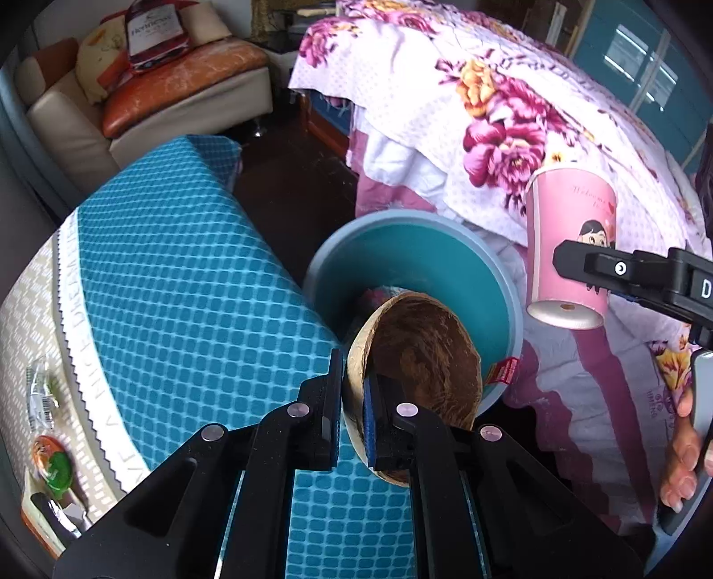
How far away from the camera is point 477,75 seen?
0.821 feet

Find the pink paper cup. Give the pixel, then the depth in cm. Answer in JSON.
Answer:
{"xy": [551, 215], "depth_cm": 11.6}

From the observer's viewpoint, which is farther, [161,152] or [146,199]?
[161,152]

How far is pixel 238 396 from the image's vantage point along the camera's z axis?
6.42 inches

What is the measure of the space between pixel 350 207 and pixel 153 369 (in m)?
0.80

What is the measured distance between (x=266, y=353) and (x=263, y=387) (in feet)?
0.08

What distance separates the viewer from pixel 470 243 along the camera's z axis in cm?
29.6

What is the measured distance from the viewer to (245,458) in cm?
6.1

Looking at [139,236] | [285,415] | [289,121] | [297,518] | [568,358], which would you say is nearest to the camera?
[285,415]

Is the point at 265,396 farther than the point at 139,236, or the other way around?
the point at 139,236

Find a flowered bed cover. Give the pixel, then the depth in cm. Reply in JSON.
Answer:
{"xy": [490, 102], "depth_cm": 24.7}

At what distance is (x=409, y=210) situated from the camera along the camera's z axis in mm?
299

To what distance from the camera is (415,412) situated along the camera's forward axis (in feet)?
0.24

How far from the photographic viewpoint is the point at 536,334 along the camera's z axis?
15.23 inches

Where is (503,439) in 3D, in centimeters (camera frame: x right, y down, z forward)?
(4.3, 4.2, 5.9)

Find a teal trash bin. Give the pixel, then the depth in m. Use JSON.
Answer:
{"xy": [352, 271], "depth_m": 0.341}

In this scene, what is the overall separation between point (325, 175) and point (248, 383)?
900 millimetres

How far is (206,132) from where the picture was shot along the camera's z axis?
788 mm

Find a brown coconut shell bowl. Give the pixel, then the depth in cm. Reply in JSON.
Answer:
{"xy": [424, 352], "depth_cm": 14.7}

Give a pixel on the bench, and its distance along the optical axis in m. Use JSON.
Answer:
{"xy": [178, 276], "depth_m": 0.197}

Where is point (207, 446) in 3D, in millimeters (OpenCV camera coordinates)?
(-37, 41, 56)

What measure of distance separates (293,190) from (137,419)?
0.88m
